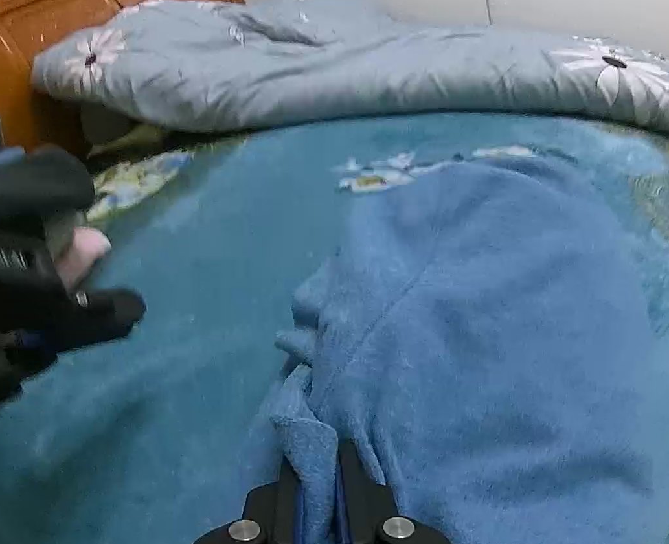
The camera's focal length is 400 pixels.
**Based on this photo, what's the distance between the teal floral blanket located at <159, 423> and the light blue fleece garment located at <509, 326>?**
18.5 cm

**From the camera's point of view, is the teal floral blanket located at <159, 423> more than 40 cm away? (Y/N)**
N

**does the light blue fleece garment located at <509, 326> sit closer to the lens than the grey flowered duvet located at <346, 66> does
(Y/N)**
Y

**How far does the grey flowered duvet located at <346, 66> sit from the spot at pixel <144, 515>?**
64.4 cm

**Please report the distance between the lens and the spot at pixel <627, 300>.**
13.0 cm

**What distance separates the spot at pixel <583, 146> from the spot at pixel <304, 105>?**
38.3 cm

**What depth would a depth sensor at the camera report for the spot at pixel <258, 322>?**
24.9 cm

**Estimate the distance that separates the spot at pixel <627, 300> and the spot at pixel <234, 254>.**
28.0 cm

